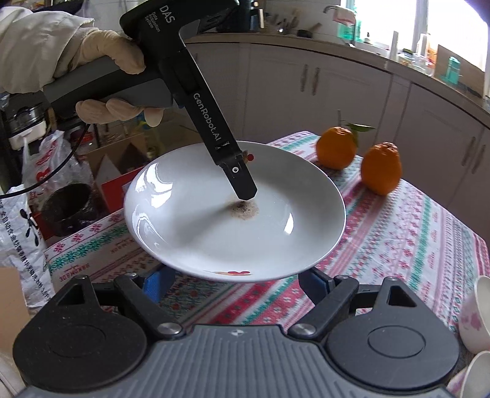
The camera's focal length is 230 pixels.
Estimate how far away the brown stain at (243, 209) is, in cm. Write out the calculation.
Physical span ≈ 2.2 cm
Edge pixels: (230, 212), (257, 208)
Span in pixels = √((257 - 230)² + (212 - 208)²) = 27 px
Distance from the camera = focal length · physical span / span in pixels = 230 · 2.2 / 27 = 18.7 cm
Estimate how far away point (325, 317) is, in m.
0.063
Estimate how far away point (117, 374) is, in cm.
3.6
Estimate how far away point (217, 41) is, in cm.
109.3
